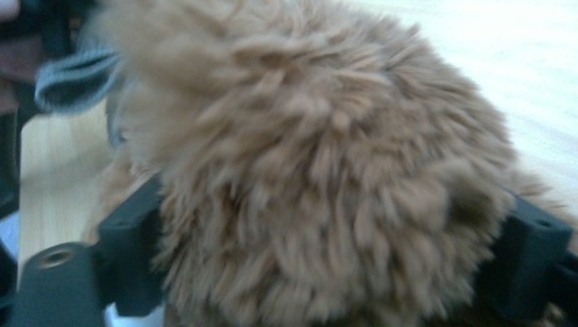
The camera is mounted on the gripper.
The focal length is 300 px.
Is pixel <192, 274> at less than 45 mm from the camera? No.
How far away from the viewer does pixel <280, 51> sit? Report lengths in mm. 76
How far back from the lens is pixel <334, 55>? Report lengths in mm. 77
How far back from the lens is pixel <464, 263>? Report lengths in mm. 77
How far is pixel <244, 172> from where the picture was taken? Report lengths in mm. 73
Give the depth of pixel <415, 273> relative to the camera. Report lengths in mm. 73
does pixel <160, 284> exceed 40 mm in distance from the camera Yes.
